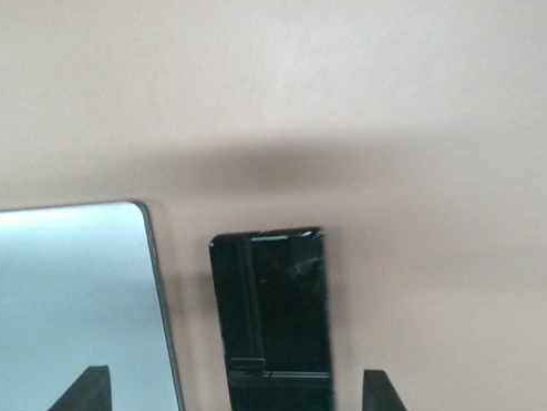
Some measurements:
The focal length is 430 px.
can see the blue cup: no
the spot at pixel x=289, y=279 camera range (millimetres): 264
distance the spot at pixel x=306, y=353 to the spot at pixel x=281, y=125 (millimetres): 145
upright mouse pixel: upright mouse not found
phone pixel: x=272, y=338
